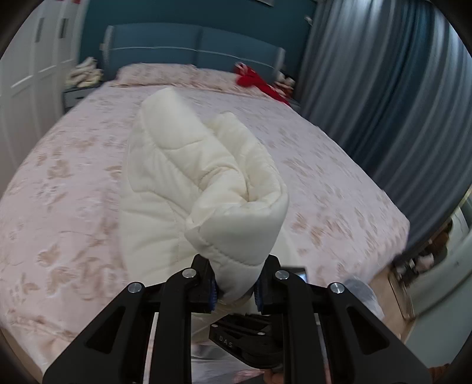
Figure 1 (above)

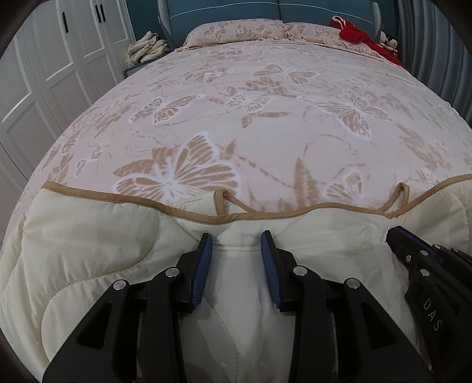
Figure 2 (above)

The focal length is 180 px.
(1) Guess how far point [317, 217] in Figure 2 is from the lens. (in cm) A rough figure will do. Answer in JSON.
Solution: {"answer_cm": 12}
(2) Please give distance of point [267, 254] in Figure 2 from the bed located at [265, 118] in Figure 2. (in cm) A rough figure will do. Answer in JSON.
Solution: {"answer_cm": 17}
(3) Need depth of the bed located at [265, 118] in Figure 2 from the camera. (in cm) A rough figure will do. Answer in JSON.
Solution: {"answer_cm": 21}
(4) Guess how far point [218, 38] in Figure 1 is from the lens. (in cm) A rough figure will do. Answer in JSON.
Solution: {"answer_cm": 137}
